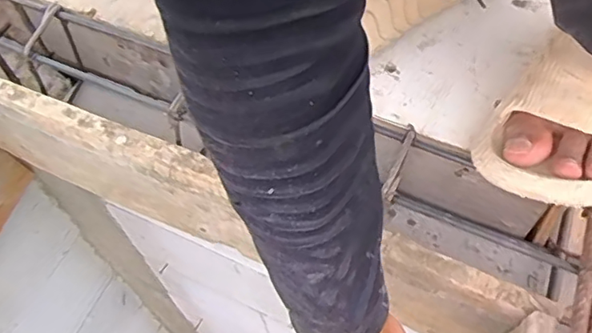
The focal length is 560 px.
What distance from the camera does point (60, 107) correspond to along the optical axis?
52.3cm

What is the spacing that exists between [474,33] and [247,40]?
0.365 meters

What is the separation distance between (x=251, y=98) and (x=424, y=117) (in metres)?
0.274

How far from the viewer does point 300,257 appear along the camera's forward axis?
0.956 ft

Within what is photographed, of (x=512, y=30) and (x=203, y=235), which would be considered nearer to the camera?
(x=512, y=30)

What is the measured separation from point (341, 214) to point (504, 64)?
0.294 m

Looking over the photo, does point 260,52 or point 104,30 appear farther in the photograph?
point 104,30

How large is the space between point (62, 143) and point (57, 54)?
130 mm

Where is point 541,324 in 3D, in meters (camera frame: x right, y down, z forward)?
(0.171, 0.110, 0.393)

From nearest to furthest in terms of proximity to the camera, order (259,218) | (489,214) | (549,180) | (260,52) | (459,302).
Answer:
1. (260,52)
2. (259,218)
3. (549,180)
4. (459,302)
5. (489,214)

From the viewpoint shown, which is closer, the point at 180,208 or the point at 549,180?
the point at 549,180

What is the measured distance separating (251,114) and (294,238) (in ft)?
0.257

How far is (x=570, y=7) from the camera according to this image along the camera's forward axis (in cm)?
40.4

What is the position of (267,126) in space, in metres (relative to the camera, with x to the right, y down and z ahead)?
(-0.012, -0.017, 0.240)

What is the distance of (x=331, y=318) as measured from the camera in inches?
12.30

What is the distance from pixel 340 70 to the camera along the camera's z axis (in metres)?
0.251

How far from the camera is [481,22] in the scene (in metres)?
0.531

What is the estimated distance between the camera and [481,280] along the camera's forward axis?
42.1 cm

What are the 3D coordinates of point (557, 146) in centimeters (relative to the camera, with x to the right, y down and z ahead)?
(19.6, -1.5, 41.7)

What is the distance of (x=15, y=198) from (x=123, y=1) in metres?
0.372

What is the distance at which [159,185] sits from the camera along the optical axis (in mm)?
552

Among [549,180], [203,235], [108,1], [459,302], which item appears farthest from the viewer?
[203,235]

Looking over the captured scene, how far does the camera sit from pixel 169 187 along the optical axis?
0.546 m
